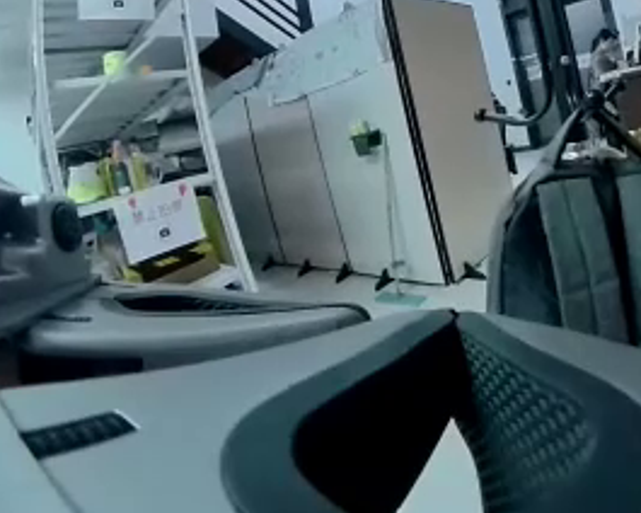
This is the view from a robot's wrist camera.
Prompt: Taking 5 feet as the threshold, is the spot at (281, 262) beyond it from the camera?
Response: Yes

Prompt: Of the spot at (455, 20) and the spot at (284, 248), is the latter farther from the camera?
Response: Yes

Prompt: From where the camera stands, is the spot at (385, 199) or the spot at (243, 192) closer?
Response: The spot at (385, 199)

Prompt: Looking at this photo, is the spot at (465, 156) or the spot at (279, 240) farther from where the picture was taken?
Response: The spot at (279, 240)

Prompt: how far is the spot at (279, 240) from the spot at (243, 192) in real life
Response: 2.0 feet

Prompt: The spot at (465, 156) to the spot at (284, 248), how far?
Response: 6.0 feet

